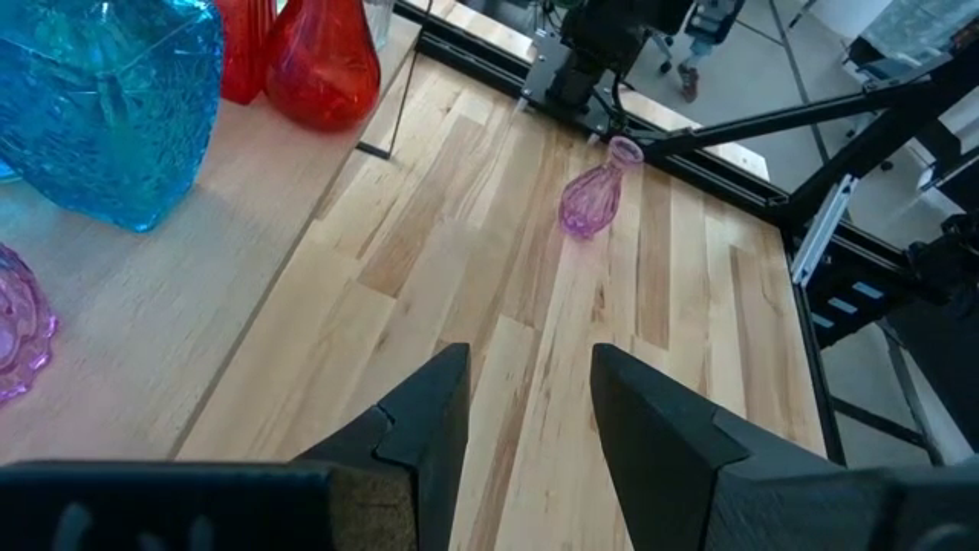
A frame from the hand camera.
Which side of the pink vase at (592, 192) needs a block so the square teal bottle at (110, 61) can't slide sideways into it, left or right, from the camera's view?

left

Nudging the pink vase sideways with fingers on its right side in the camera's view: toward the gripper or away from the gripper?

toward the gripper

If a sonar at the camera pinged, whose echo would come back last, the square teal bottle at (110, 61) or the pink vase?

the pink vase

Towing the square teal bottle at (110, 61) and the pink vase away from the lens together, is the pink vase the trailing one?

no

